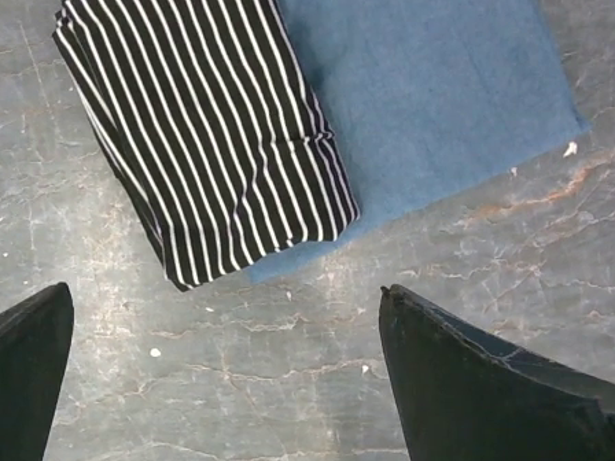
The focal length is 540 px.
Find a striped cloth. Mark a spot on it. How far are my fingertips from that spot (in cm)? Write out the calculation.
Where the fingertips would meet: pixel (223, 304), depth ≈ 14.9 cm
Striped cloth: pixel (217, 137), depth ≈ 33.3 cm
Forward = object depth - fingertip depth = 33.3 - 14.9 = 18.4 cm
Right of the fingertips ≈ -0.6 cm
Down from the fingertips ≈ -8.2 cm
Straight-line distance = √(forward² + right² + down²) = √(18.4² + (-0.6)² + (-8.2)²) = 20.2 cm
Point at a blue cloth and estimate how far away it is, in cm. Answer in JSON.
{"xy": [420, 36], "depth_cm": 33.0}
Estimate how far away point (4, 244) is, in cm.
40.5
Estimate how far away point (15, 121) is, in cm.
38.7
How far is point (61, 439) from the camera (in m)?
0.432
